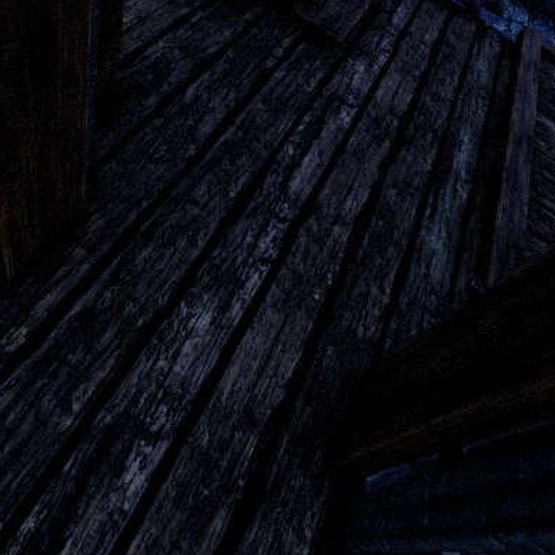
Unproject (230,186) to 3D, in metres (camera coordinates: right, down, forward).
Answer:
(-0.19, -0.37, 1.89)

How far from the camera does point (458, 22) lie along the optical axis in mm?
3710

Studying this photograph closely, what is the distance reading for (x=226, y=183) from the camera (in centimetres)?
189

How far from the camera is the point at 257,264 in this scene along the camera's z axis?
1.74 meters

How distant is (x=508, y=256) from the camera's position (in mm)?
2166

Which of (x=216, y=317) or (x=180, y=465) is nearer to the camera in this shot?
(x=180, y=465)

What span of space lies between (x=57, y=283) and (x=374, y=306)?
116 centimetres

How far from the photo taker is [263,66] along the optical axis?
241 cm

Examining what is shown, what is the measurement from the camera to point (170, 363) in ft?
4.64

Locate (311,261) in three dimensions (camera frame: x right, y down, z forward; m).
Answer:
(0.14, -0.06, 1.85)

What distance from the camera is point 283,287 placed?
173 centimetres

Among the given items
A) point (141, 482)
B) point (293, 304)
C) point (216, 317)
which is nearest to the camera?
point (141, 482)

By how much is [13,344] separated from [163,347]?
0.41 meters

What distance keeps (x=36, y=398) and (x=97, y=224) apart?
2.02ft

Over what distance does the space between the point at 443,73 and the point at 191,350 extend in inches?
107

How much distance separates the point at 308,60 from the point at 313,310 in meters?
1.59

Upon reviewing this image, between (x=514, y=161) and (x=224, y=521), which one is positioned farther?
(x=514, y=161)

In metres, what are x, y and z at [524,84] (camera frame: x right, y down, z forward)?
(1.73, -1.34, 3.27)

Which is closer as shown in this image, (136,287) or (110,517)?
(110,517)

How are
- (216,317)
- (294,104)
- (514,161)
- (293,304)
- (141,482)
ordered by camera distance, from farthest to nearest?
(514,161)
(294,104)
(293,304)
(216,317)
(141,482)

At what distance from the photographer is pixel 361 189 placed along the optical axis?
7.22ft

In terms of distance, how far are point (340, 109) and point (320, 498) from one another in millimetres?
1931

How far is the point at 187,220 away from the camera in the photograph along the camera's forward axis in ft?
5.65
